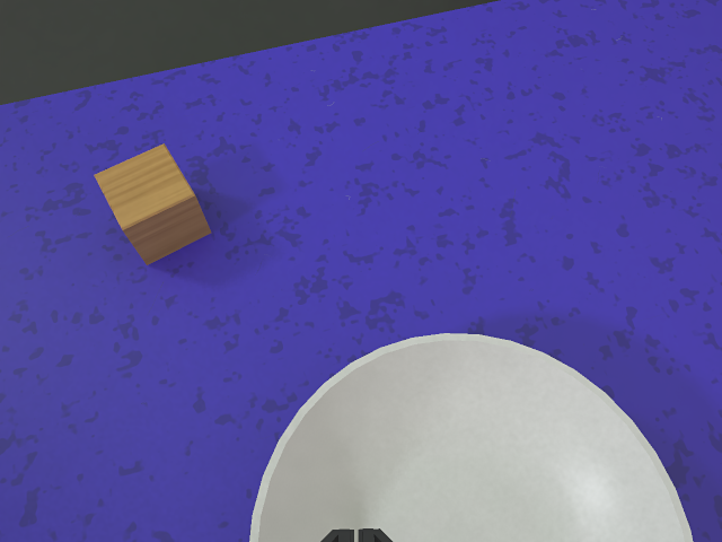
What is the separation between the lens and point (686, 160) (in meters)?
0.319

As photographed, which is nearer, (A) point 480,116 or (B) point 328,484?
(B) point 328,484

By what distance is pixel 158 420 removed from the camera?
0.252m

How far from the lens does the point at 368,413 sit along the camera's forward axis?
0.779 ft

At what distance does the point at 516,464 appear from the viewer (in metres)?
0.242

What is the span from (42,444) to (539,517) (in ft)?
0.693

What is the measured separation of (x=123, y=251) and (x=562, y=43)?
287mm

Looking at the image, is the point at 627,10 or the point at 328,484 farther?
the point at 627,10

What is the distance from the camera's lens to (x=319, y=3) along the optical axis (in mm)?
1285

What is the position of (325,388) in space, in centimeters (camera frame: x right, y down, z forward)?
(-1.4, 4.6, 22.2)

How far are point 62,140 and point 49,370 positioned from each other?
0.439 feet

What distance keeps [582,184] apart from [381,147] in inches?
4.37

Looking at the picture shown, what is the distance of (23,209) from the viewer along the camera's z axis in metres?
0.299

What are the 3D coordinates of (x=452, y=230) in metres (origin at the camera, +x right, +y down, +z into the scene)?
(0.048, -0.021, 0.297)

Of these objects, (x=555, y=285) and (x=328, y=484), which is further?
(x=555, y=285)

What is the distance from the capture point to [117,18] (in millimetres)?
1255

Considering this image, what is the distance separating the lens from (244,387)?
0.849 ft
